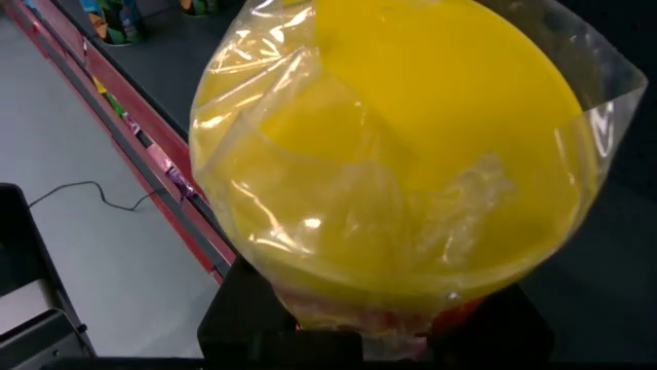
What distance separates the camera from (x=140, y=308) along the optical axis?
1147 millimetres

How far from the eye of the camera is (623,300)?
271 millimetres

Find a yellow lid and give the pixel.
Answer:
(399, 154)

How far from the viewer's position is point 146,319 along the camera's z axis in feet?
3.70

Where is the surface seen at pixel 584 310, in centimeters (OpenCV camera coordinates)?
(20.3, 9.9, 26.5)

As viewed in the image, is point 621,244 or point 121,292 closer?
point 621,244

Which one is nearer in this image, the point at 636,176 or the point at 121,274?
the point at 636,176

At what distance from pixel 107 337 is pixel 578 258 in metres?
1.32

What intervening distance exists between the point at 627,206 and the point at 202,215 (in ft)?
2.40

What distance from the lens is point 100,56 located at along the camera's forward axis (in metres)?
0.48

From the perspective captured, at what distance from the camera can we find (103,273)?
122.2cm

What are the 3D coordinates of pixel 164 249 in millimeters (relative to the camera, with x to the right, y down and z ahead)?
(-600, 238, 1252)

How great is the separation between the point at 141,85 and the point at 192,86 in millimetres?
67

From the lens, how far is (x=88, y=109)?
5.270 feet

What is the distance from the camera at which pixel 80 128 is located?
1.58 metres

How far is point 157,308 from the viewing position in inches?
44.96

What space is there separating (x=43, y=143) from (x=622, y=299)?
6.621ft

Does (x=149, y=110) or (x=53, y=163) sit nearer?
(x=149, y=110)
